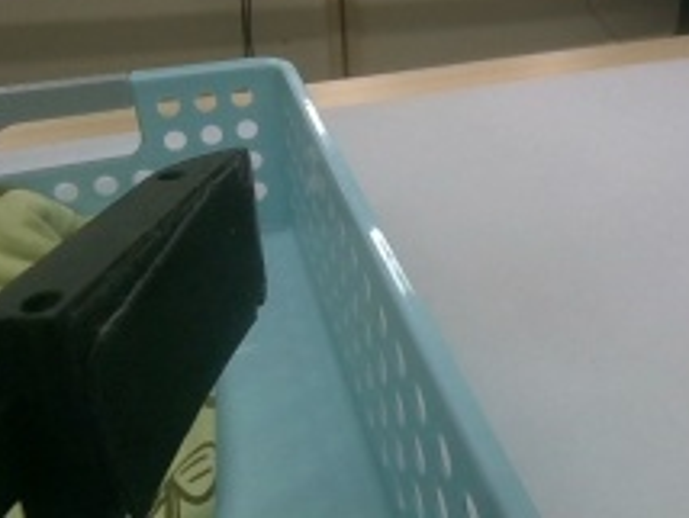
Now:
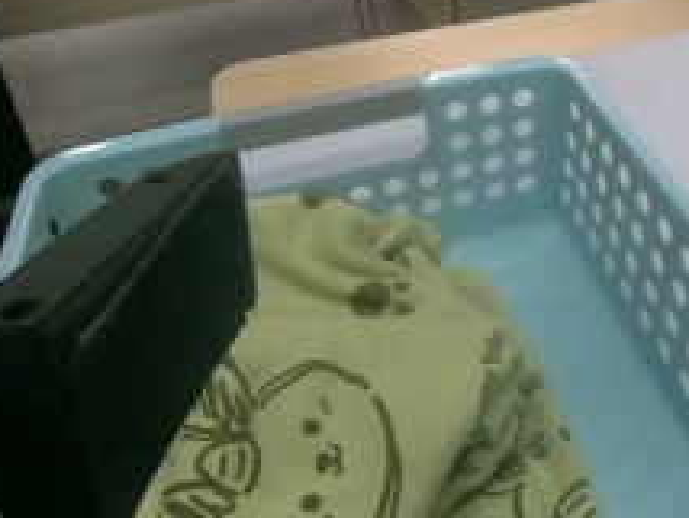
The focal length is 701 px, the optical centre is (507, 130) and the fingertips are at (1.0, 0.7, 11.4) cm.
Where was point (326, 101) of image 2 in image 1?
[23, 89]
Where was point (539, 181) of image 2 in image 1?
[270, 190]
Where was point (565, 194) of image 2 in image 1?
[292, 203]
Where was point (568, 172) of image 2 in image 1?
[291, 177]
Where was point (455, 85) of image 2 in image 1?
[166, 79]
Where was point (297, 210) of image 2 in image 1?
out of view
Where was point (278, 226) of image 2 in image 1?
out of view
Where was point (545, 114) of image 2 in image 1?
[268, 115]
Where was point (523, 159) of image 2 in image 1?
[249, 163]
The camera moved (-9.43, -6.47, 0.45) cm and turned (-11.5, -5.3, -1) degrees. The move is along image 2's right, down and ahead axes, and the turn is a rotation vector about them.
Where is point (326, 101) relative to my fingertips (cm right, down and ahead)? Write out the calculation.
Same point in image 1: (23, 89)
Lens distortion: small
With the camera's turn undone = (23, 89) rotated by (11.5, 5.3, 1) degrees = (102, -57)
Parallax in x = 102 - 326 = -224 px
Pixels from centre = 102 - 507 = -405 px
Depth = (focal length × move right - pixels from centre × move ahead) / parallax = (701 × (-9.43) - (-405) × 0.45) / (-224) = (-6610.43 - (-182.25)) / (-224) = -6428.18 / (-224) = 28.7 cm
Right of the camera = (x - centre x) × depth / focal length = (326 - 507) × 28.7 / 701 = -7.4 cm
Down from the camera = (y - centre y) × depth / focal length = (101 - 130) × 28.7 / 701 = -1.2 cm
Offset = (right, down, depth) - fingertips = (-7.4, -1.2, 28.7) - (1.0, 0.7, 11.4) = (-8.4, -1.9, 17.3) cm
Would closing now pinch that exact spot? no
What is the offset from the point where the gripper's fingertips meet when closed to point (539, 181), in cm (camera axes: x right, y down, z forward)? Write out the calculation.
Same point in image 1: (270, 190)
Lens distortion: small
With the camera's turn undone = (270, 190) rotated by (11.5, 5.3, 1) degrees = (340, 45)
Parallax in x = 340 - 539 = -199 px
Pixels from centre = 340 - 507 = -167 px
Depth = (focal length × move right - pixels from centre × move ahead) / parallax = (701 × (-9.43) - (-167) × 0.45) / (-199) = (-6610.43 - (-75.15)) / (-199) = -6535.28 / (-199) = 32.8 cm
Right of the camera = (x - centre x) × depth / focal length = (539 - 507) × 32.8 / 701 = 1.5 cm
Down from the camera = (y - centre y) × depth / focal length = (181 - 130) × 32.8 / 701 = 2.4 cm
Offset = (right, down, depth) - fingertips = (1.5, 2.4, 32.8) - (1.0, 0.7, 11.4) = (0.5, 1.7, 21.4) cm
Would closing now pinch that exact spot? no
